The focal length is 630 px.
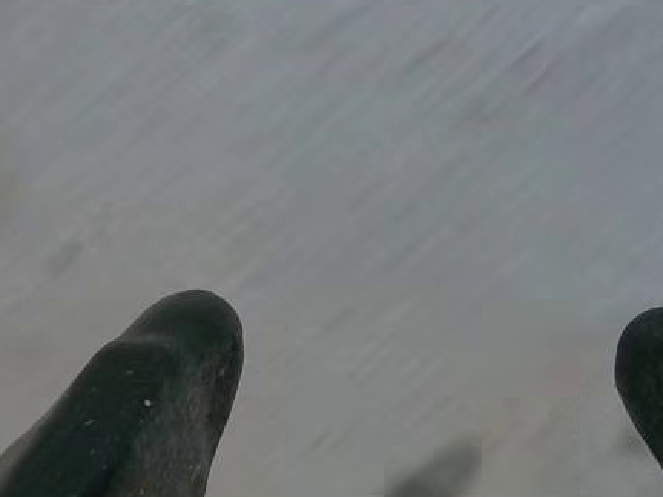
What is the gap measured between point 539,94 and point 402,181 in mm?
31

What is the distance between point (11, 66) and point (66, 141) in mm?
16

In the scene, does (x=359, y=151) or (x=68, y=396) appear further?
(x=359, y=151)

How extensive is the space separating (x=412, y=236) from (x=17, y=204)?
0.080 metres

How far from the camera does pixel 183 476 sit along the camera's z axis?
3.07 inches

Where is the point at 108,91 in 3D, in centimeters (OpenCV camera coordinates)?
(-4.1, -2.9, 12.2)

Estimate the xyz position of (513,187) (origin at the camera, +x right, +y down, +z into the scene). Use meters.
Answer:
(0.037, -0.012, 0.123)

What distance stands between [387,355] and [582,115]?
0.216 feet

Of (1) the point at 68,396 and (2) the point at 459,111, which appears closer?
(1) the point at 68,396

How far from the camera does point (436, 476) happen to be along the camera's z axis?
15.7 cm

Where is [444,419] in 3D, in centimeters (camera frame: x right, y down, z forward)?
(2.8, 4.2, 14.9)

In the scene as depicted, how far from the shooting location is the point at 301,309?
138 millimetres

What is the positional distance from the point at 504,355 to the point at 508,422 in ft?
0.067

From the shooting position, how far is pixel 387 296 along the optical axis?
0.135m

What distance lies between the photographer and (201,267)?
135 millimetres

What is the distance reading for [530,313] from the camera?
0.134 m

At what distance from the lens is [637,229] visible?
0.408 ft

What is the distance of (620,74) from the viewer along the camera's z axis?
11.4 centimetres

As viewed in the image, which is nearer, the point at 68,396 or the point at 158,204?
the point at 68,396

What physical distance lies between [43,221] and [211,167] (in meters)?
0.037

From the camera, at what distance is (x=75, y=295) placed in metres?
0.140
